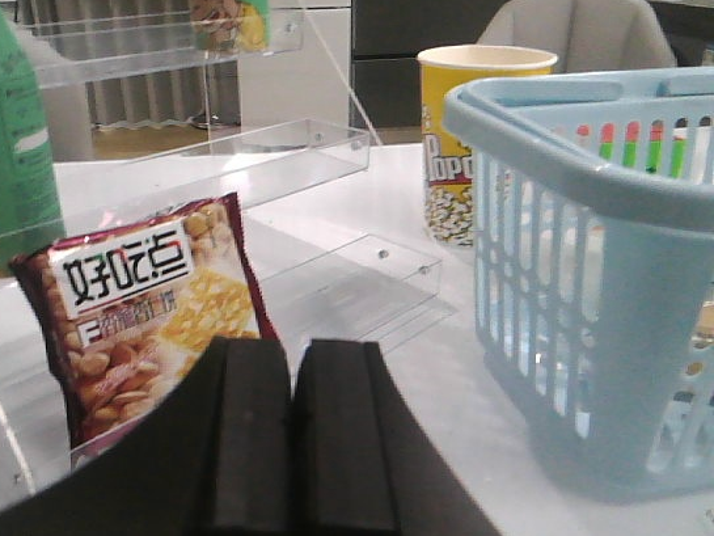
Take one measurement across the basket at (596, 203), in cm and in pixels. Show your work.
Real size: about 25.1 cm
Edges: (579, 75), (579, 467)
Apparent size = 467 - 75 = 392 px
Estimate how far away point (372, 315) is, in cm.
52.0
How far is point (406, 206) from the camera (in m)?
0.739
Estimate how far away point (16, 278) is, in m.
0.337
